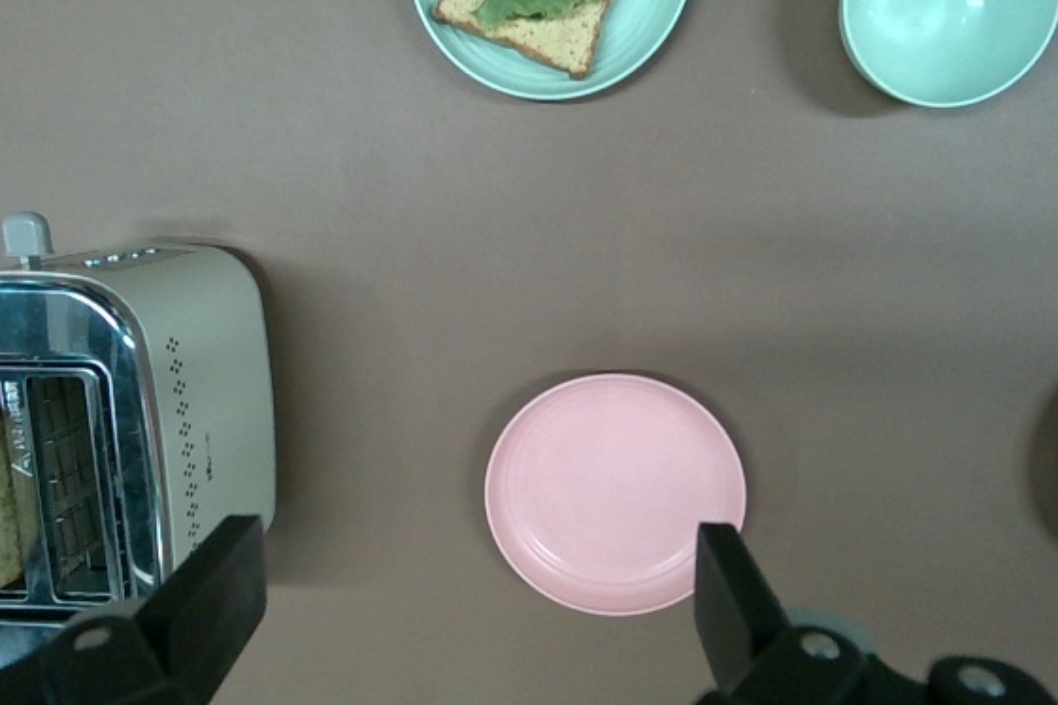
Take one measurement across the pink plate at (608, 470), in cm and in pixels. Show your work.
True size ≈ 19.4 cm
Edges: (540, 591), (682, 394)
Size in pixels = √((682 − 540)² + (591 − 394)²) = 243 px
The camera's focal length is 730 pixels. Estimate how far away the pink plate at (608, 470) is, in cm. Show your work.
Depth = focal length × true size / size in pixels = 730 × 19.4 / 243 = 58.3 cm
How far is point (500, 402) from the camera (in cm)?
57.6
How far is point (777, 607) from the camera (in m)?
0.118
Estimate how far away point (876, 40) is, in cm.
50.4
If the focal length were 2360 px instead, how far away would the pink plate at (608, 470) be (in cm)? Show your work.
Depth = focal length × true size / size in pixels = 2360 × 19.4 / 243 = 188.4 cm
